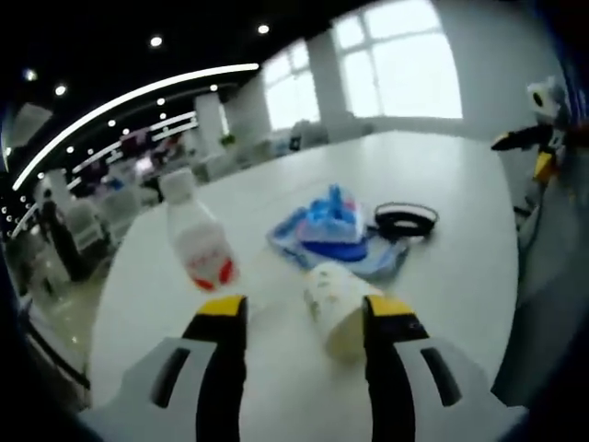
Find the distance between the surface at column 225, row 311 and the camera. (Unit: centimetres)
It's about 8.7 centimetres away.
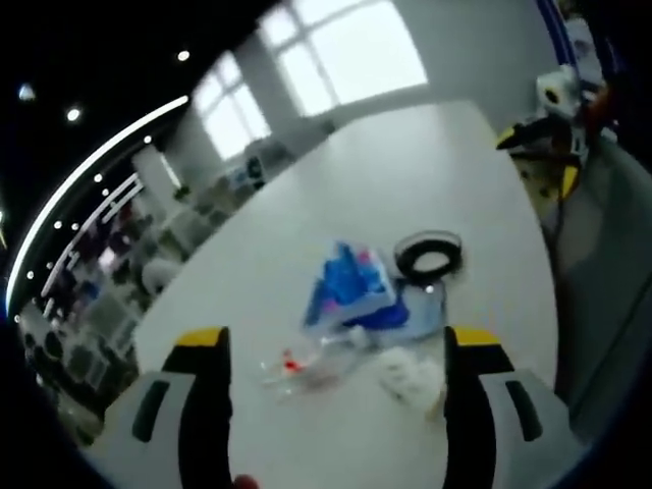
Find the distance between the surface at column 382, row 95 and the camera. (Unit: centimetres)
It's about 196.2 centimetres away.
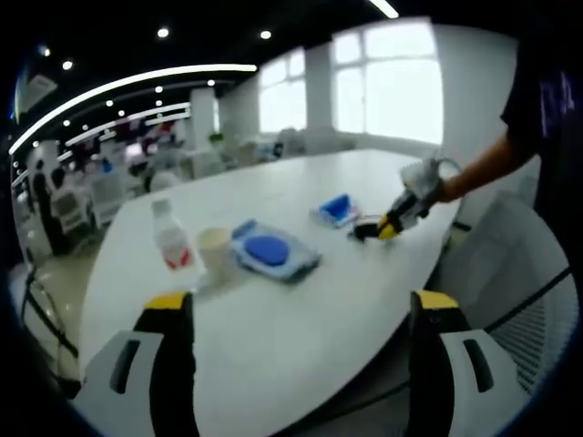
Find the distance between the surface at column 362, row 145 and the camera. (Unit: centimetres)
It's about 255.2 centimetres away.
